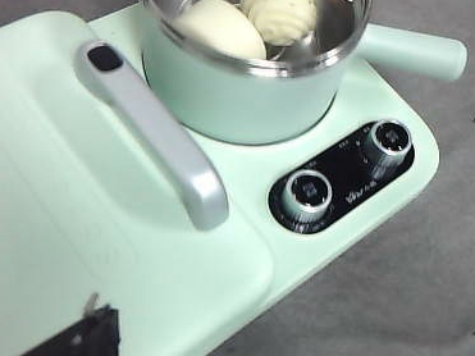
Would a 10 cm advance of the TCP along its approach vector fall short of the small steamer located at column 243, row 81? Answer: yes
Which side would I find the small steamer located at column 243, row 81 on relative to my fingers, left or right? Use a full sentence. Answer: To reach the small steamer located at column 243, row 81, the hand has to go left.
